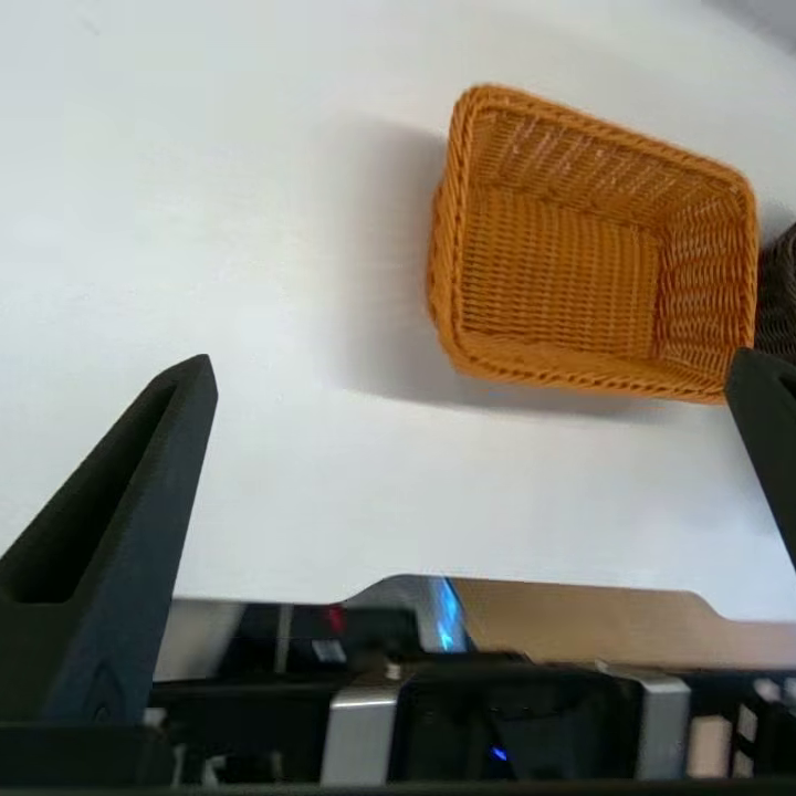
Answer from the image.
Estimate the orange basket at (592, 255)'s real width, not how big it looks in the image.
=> Approx. 0.196 m.
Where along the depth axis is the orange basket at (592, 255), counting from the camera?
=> Approx. 0.621 m.
